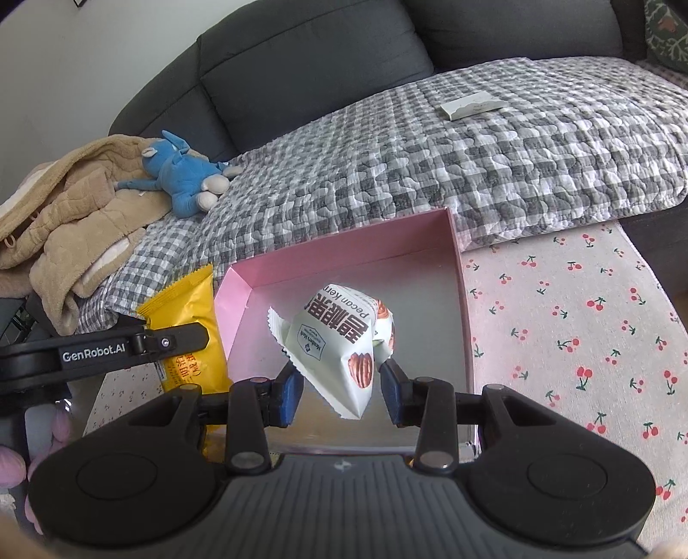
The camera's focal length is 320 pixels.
Question: camera to the surface at column 455, row 90 distance pls
Measure in cm. Answer in a sentence.
Answer: The surface at column 455, row 90 sits 44.1 cm from the camera.

Question: Which one is more in the foreground, the surface at column 458, row 151 or the surface at column 324, row 345? Answer in a sentence.
Answer: Of the surface at column 458, row 151 and the surface at column 324, row 345, the lower depth value goes to the surface at column 324, row 345.

Question: Tell me: the surface at column 130, row 169 or the surface at column 510, row 197, which is nearer the camera? Answer in a sentence.
Answer: Of the surface at column 130, row 169 and the surface at column 510, row 197, the shallower in depth is the surface at column 510, row 197.

